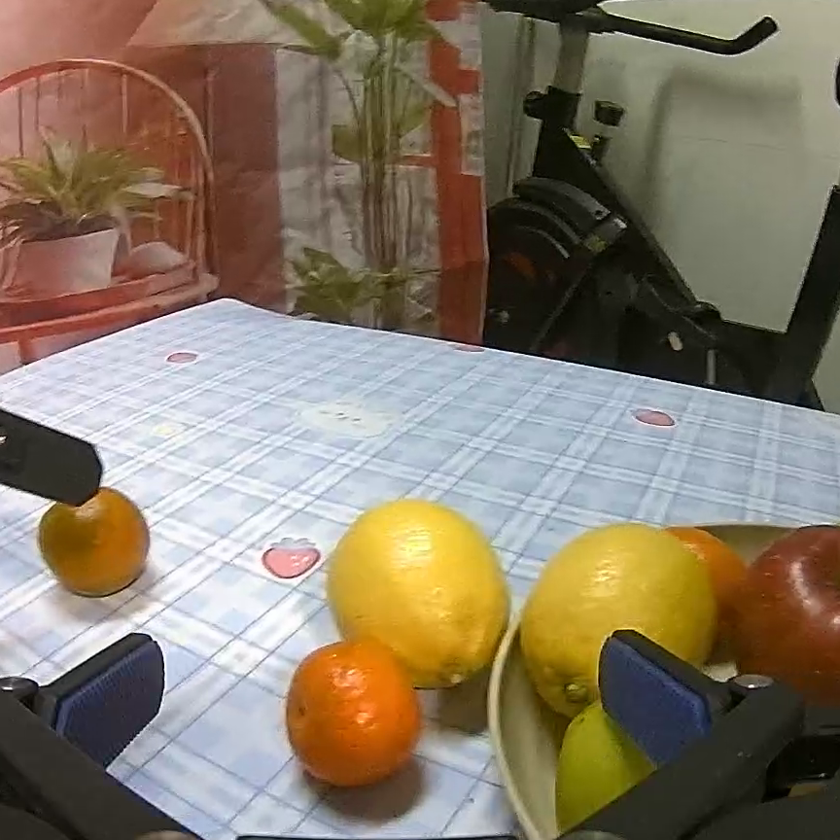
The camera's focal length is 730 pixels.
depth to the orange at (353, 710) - 172 millimeters
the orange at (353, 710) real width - 34 millimeters
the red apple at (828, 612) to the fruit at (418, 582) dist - 112 millimeters
